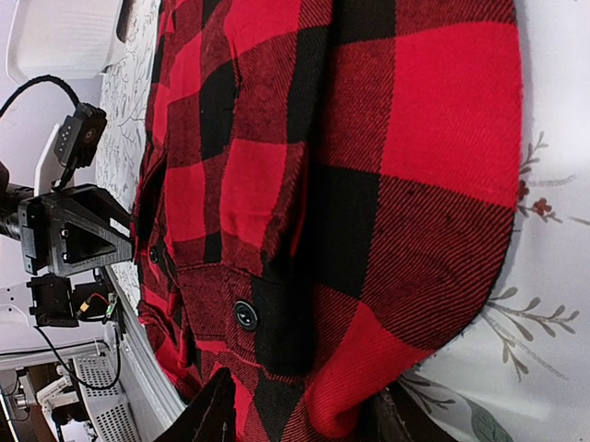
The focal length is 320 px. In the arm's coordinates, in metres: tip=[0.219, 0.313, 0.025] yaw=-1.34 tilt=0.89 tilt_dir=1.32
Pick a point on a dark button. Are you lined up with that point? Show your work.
Dark button: at (246, 317)
Where the gripper would land, going straight down: (313, 373)
Offset right in the image ≈ -0.029 m
Offset up in the image ≈ 0.015 m
Image right, in the arm's axes = (cos(yaw), sin(yaw)) = (cos(-1.34), sin(-1.34)) = (0.229, -0.973)
Image up, in the arm's axes = (-sin(yaw), cos(yaw)) = (0.973, 0.229)
Move = offset right · image right + offset up · image up = -0.029 · (0.229, -0.973) + 0.015 · (0.973, 0.229) = (0.008, 0.032) m
Goal = tip + move = (0.219, 0.313) + (0.008, 0.032) = (0.227, 0.345) m
Distance to move = √(0.008² + 0.032²) = 0.033 m
Lined up (within 0.02 m)? 0.033 ≥ 0.02, so no
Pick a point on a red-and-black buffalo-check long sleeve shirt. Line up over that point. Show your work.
Red-and-black buffalo-check long sleeve shirt: at (328, 192)
Where the gripper would land, going straight down: (313, 373)
Offset right in the image ≈ 0.002 m
Offset up in the image ≈ 0.060 m
Image right, in the arm's axes = (cos(yaw), sin(yaw)) = (cos(-1.34), sin(-1.34)) = (0.229, -0.973)
Image up, in the arm's axes = (-sin(yaw), cos(yaw)) = (0.973, 0.229)
Move = offset right · image right + offset up · image up = 0.002 · (0.229, -0.973) + 0.060 · (0.973, 0.229) = (0.059, 0.012) m
Goal = tip + move = (0.219, 0.313) + (0.059, 0.012) = (0.278, 0.325) m
Distance to move = √(0.059² + 0.012²) = 0.060 m
Lined up already (within 0.02 m)? 0.060 ≥ 0.02, so no
